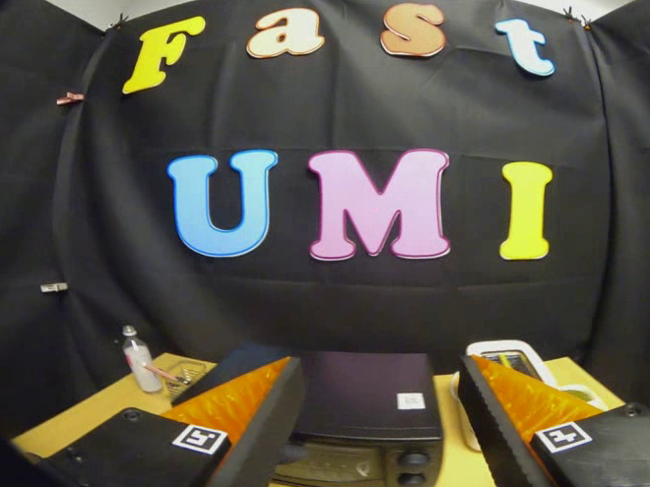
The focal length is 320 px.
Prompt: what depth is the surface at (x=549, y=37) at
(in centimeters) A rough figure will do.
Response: 68 centimetres

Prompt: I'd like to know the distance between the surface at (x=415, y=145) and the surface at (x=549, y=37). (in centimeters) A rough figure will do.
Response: 74 centimetres

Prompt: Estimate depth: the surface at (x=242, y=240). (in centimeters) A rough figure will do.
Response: 86 centimetres

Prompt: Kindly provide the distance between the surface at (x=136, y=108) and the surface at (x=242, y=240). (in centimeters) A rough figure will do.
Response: 69 centimetres

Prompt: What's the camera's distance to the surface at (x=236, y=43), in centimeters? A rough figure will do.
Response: 83 centimetres

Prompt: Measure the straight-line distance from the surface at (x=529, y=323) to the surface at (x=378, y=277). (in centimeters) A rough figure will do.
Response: 47 centimetres

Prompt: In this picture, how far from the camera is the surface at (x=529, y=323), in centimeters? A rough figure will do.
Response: 76 centimetres

